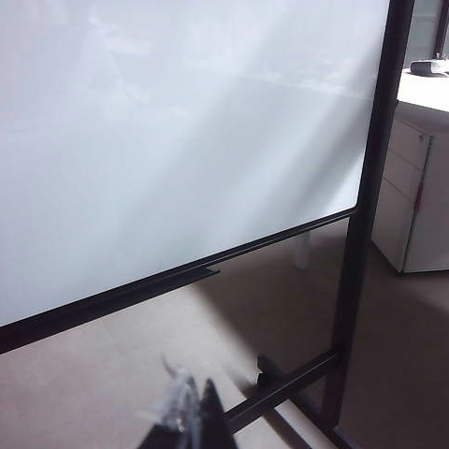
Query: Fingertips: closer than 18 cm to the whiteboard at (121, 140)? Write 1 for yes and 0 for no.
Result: 0
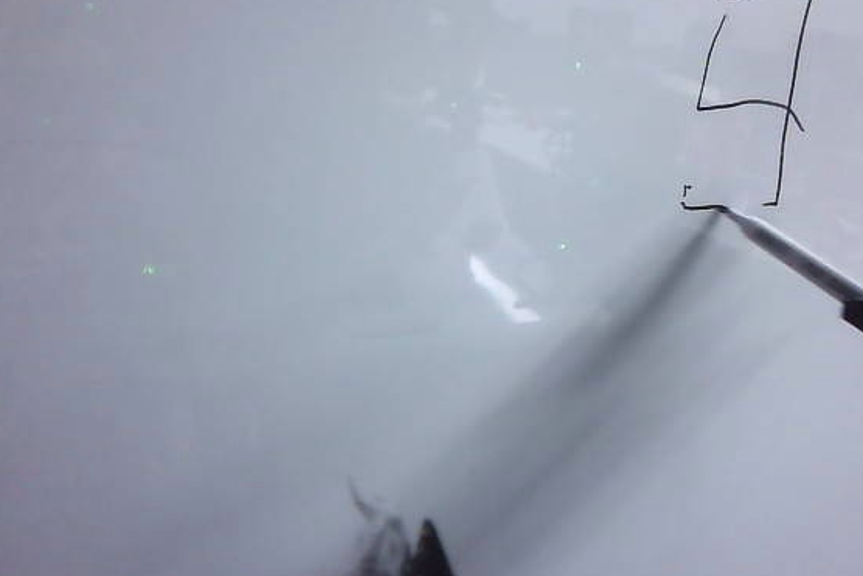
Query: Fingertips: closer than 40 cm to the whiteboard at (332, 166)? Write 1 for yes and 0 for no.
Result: 1
